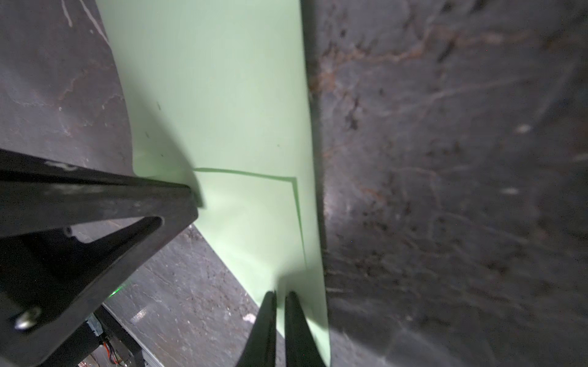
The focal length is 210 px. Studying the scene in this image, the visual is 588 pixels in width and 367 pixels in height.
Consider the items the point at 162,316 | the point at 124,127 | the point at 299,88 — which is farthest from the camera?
the point at 162,316

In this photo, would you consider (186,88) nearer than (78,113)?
Yes

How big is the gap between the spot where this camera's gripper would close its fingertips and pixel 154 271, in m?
0.12

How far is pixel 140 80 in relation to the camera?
0.306 feet

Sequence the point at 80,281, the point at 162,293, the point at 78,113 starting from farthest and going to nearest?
1. the point at 162,293
2. the point at 78,113
3. the point at 80,281

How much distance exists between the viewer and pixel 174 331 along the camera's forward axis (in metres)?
0.18

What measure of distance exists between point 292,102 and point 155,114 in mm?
70

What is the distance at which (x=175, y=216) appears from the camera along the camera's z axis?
0.09 metres

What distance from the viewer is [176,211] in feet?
0.30

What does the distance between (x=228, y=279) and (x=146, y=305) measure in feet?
0.47

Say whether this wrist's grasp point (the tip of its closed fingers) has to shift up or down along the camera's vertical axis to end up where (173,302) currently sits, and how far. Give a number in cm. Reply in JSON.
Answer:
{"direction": "down", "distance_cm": 3.8}

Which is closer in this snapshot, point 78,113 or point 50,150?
point 78,113

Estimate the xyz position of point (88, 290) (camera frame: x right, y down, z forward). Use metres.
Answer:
(-0.076, 0.040, 0.081)

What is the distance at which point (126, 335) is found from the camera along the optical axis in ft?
0.88

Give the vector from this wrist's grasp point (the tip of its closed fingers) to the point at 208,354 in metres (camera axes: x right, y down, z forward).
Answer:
(-0.057, 0.078, 0.070)

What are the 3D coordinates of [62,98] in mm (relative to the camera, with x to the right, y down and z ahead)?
(-149, -55, 139)

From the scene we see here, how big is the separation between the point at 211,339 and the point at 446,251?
163 millimetres

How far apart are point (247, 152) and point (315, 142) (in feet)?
0.09

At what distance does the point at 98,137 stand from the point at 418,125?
17.5cm

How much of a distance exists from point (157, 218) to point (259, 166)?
0.06m

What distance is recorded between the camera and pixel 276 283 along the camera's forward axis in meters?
0.10

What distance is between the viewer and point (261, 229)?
0.286ft

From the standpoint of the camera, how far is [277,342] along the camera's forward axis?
0.11 m

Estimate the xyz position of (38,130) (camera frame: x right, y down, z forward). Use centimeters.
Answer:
(-21.8, -4.5, 18.4)

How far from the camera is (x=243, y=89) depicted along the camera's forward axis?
6.8 centimetres

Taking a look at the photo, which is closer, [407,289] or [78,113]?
[407,289]

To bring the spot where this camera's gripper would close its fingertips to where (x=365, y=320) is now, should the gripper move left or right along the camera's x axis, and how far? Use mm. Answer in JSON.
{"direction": "right", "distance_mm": 33}
